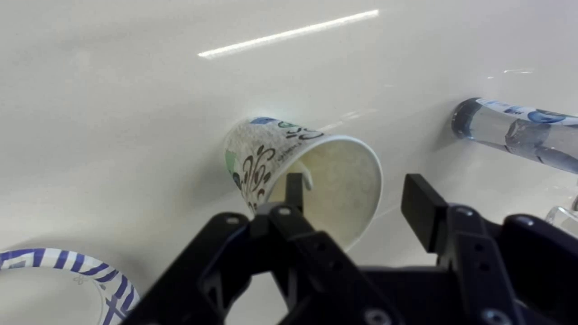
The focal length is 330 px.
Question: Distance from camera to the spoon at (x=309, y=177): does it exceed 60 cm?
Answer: no

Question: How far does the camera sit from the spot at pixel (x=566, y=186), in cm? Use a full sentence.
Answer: Measured from the camera, the spot at pixel (x=566, y=186) is 65 cm away.

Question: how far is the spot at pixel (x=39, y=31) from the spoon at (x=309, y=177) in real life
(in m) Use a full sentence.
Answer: The direct distance between the spoon at (x=309, y=177) and the spot at pixel (x=39, y=31) works out to 0.20 m.

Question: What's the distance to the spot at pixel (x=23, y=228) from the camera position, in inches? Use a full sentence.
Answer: Seen from the camera, the spot at pixel (x=23, y=228) lies at a depth of 9 in.

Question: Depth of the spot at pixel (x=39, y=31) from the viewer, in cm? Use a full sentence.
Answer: In camera coordinates, the spot at pixel (x=39, y=31) has a depth of 20 cm.

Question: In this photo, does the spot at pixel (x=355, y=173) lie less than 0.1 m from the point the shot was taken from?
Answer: no

